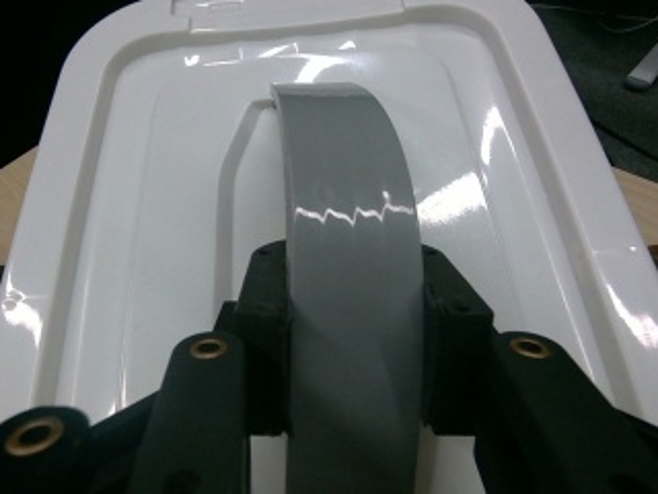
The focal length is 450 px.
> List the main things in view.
A grey handle, a white plastic lid and the black fingers of a gripper are in view.
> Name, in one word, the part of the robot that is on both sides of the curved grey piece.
Gripper
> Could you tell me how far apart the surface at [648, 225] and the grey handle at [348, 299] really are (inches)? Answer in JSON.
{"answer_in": 14.5}
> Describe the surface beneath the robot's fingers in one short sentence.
It is a glossy white plastic surface with raised edges and rounded corners.
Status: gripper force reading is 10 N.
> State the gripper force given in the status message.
10 N
